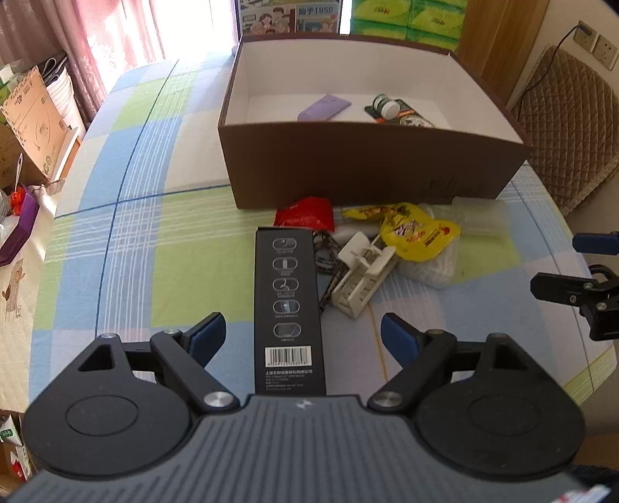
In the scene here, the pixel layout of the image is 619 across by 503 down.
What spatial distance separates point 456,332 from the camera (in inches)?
10.00

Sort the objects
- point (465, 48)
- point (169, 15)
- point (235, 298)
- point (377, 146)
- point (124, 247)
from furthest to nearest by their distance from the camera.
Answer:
point (169, 15)
point (465, 48)
point (124, 247)
point (235, 298)
point (377, 146)

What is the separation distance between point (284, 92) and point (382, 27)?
1.024 feet

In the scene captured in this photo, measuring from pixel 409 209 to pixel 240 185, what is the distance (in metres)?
0.18

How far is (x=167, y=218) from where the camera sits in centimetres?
31.9

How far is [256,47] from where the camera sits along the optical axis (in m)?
0.35

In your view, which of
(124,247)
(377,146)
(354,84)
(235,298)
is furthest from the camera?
(354,84)

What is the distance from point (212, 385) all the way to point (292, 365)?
0.11 metres

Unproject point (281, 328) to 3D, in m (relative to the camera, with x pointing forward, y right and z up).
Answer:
(0.180, -0.014, -0.053)

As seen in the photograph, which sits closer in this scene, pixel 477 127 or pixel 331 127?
pixel 331 127

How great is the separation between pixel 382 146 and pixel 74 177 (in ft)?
1.51

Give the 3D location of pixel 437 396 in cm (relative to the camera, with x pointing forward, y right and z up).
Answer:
(5.7, 3.2, -3.6)

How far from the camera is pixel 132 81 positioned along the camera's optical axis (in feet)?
1.61

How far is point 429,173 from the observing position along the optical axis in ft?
0.93

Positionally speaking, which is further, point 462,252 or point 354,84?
point 354,84

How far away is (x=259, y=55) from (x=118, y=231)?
323mm

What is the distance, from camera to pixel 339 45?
0.36 m

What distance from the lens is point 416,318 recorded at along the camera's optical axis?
263mm

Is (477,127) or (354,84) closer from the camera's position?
(477,127)

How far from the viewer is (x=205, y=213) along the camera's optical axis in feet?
1.06

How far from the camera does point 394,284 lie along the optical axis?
28.1 cm

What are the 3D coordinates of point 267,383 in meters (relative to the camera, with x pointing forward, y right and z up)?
(0.162, -0.022, -0.084)

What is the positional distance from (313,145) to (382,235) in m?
0.10
